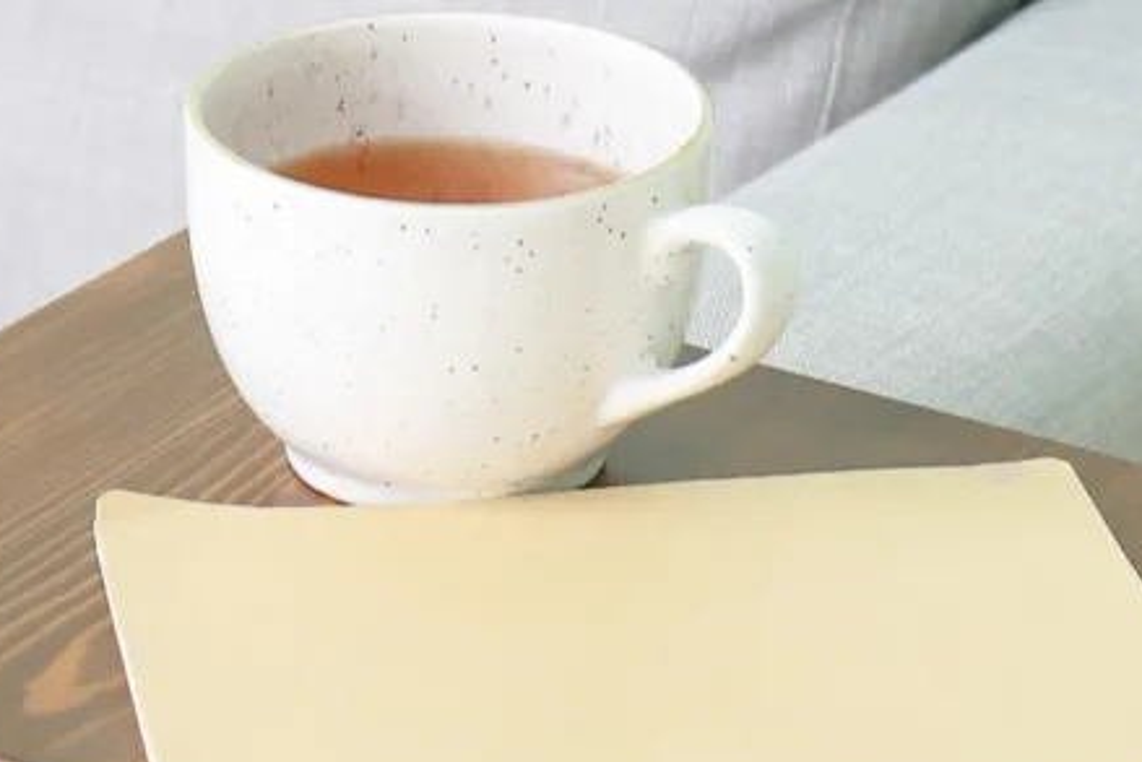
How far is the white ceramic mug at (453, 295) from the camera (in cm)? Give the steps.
Opposite edges: (191, 257), (791, 261)
Actual size ≈ 11.5 cm
Size in the image = sqrt((791 - 191)^2 + (261 - 257)^2) = 600 px
Focal length ≈ 7740 px
Depth = focal length * actual size / size in the image = 7740 * 11.5 / 600 = 148.3 cm
